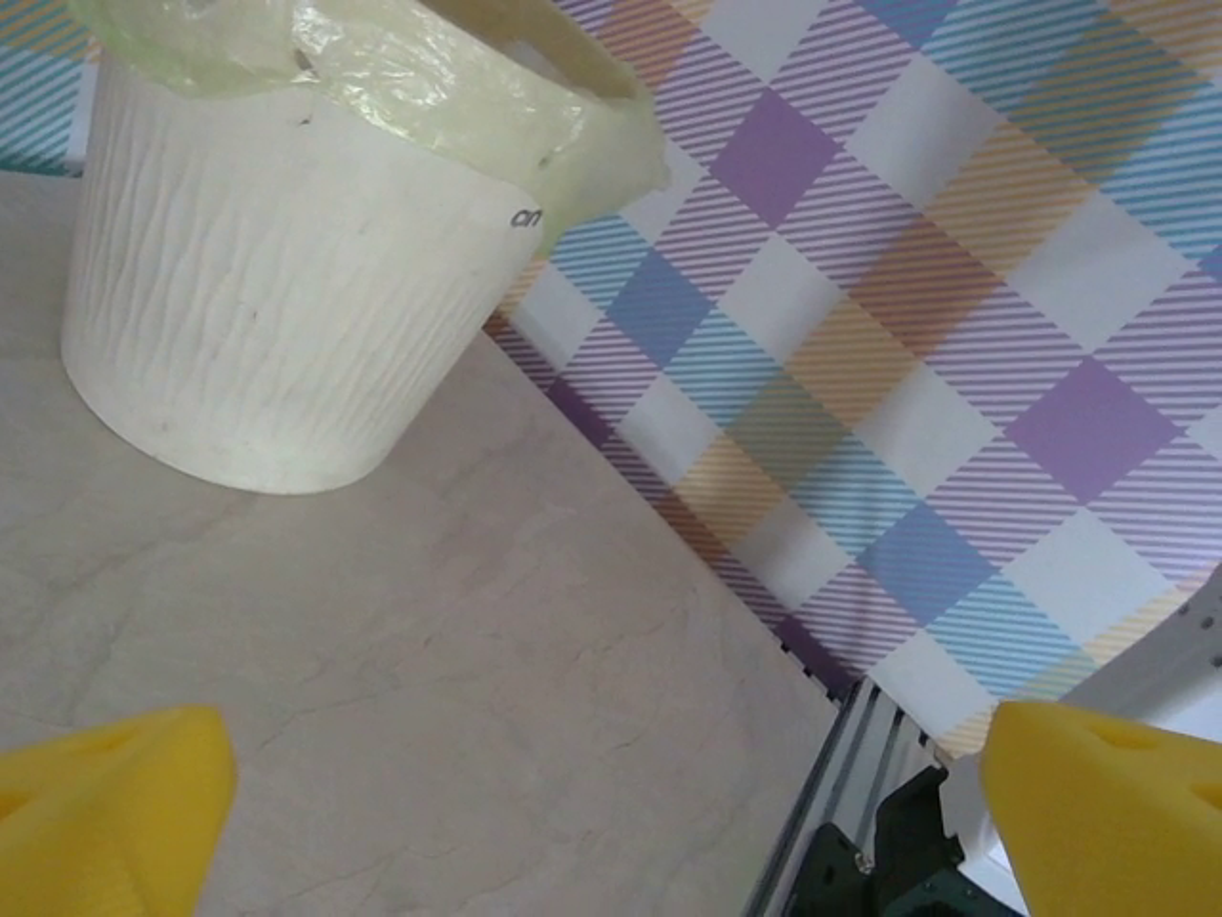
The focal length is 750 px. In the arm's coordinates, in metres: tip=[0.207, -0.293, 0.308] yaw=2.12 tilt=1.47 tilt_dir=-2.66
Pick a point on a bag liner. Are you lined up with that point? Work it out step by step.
Bag liner: at (440, 96)
Spot straight below the gripper: below the image
Error right in the image ≈ -0.074 m
Error up in the image ≈ 0.270 m
Image right, in the arm's axes = (cos(yaw), sin(yaw)) = (cos(2.12), sin(2.12)) = (-0.522, 0.853)
Image up, in the arm's axes = (-sin(yaw), cos(yaw)) = (-0.853, -0.522)
Move = error right × image right + error up × image up = -0.074 × (-0.522, 0.853) + 0.270 × (-0.853, -0.522) = (-0.192, -0.204) m
Goal = tip + move = (0.207, -0.293) + (-0.192, -0.204) = (0.015, -0.497) m
Distance to move = √((-0.192)² + (-0.204)²) = 0.280 m
Lined up (within 0.02 m)? 0.280 ≥ 0.02, so no
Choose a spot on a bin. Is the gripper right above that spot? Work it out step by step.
Bin: at (249, 287)
Spot straight below the gripper: below the image
Error right in the image ≈ -0.113 m
Error up in the image ≈ 0.280 m
Image right, in the arm's axes = (cos(yaw), sin(yaw)) = (cos(2.12), sin(2.12)) = (-0.522, 0.853)
Image up, in the arm's axes = (-sin(yaw), cos(yaw)) = (-0.853, -0.522)
Move = error right × image right + error up × image up = -0.113 × (-0.522, 0.853) + 0.280 × (-0.853, -0.522) = (-0.180, -0.243) m
Goal = tip + move = (0.207, -0.293) + (-0.180, -0.243) = (0.027, -0.536) m
Distance to move = √((-0.180)² + (-0.243)²) = 0.302 m
Lined up (within 0.02 m)? 0.302 ≥ 0.02, so no
